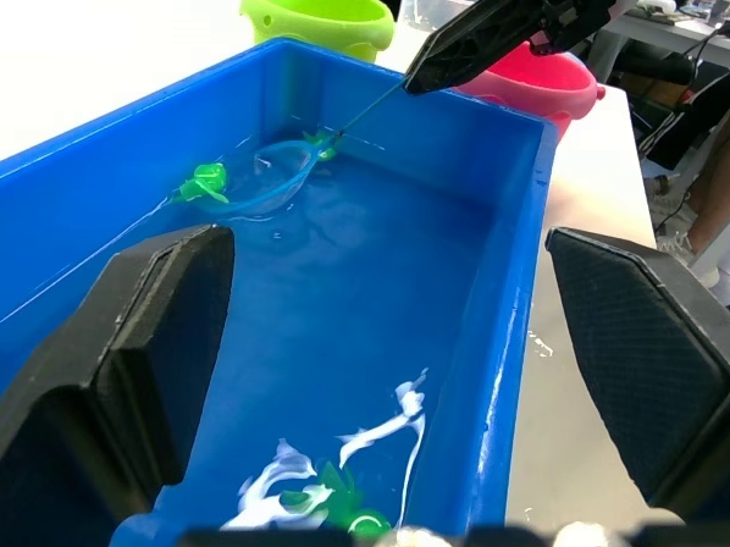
How much is the distance from the point at 260,333 to the point at 662,313 in centimeters? Roughly is fine. Return JSON.
=> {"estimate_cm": 19}
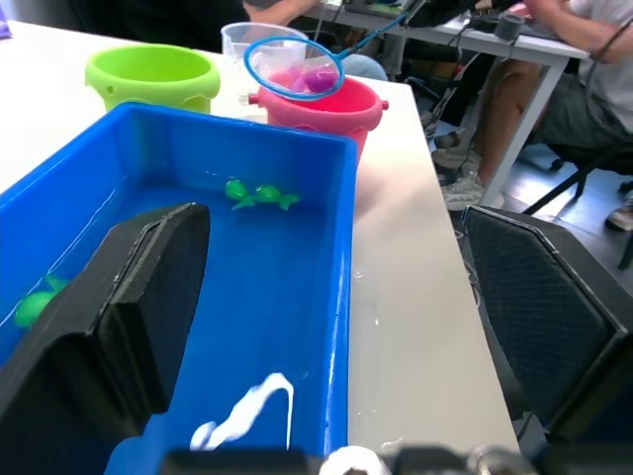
How much is the distance from the point at 413,153 to the point at 477,352 in centimeters? Roughly is fine. Return JSON.
=> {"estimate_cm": 30}
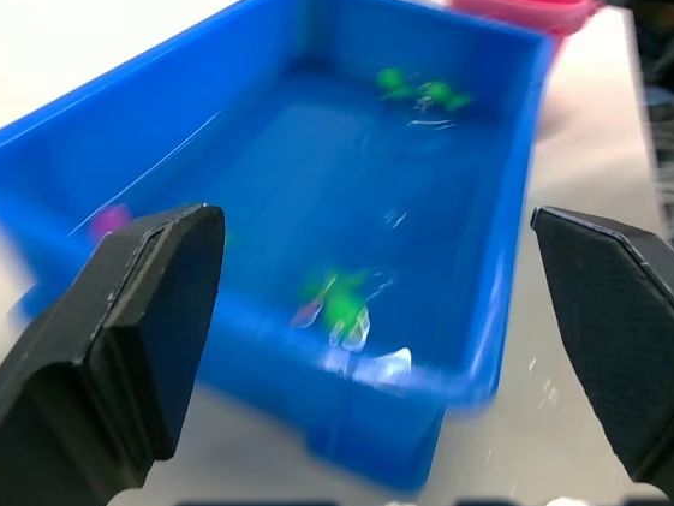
How much is the distance from the point at 359,120 to the point at 102,296 in centimeters? Roughly is fine. Return JSON.
=> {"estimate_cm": 31}
